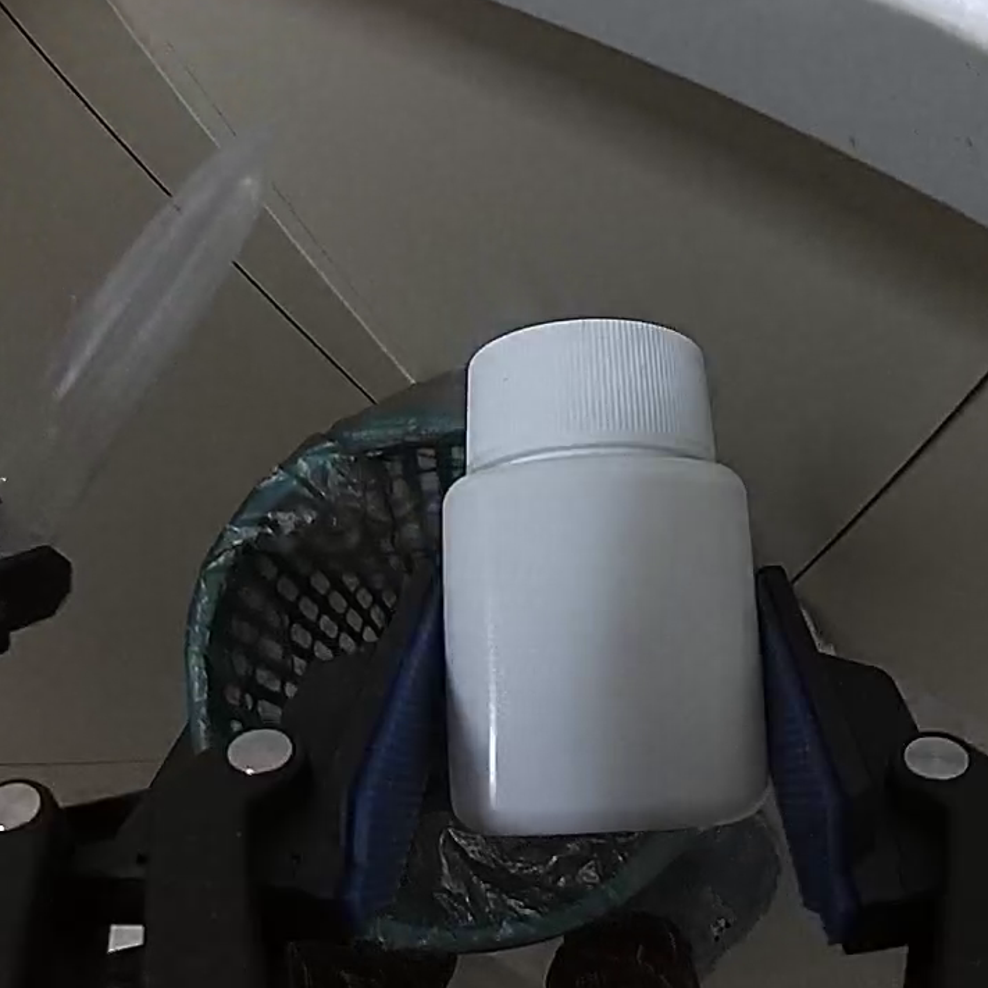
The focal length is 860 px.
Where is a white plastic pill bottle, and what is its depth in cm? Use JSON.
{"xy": [605, 689], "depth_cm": 9.4}
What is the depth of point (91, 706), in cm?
62.9
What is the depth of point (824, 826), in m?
0.07
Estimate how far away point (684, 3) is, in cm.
12.9
